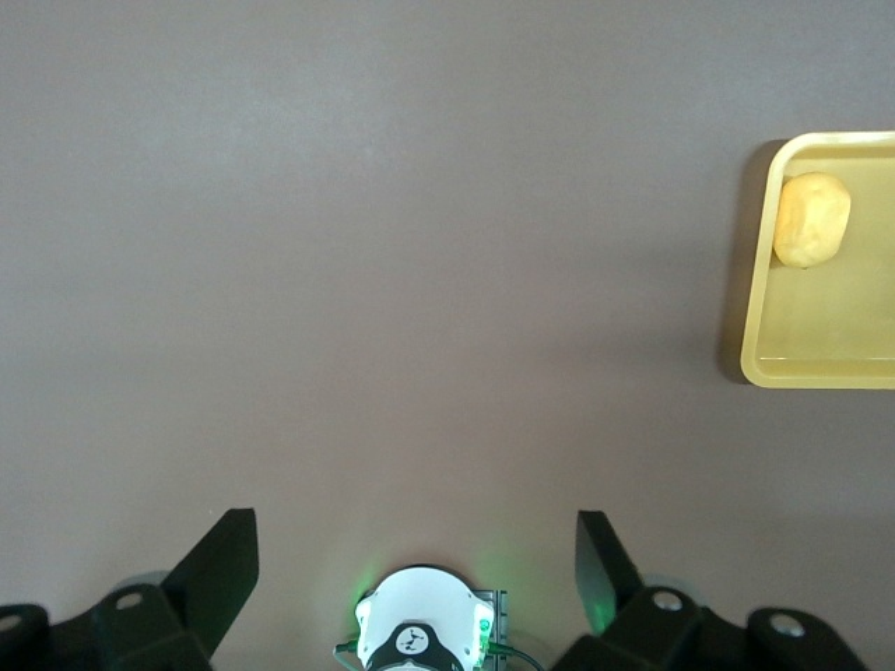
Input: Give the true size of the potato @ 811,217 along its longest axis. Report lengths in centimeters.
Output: Around 9.2cm
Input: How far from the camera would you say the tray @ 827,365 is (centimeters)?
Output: Around 59.5cm
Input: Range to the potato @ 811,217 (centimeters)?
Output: Around 51.8cm
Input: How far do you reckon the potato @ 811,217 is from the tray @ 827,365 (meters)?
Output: Around 0.179m
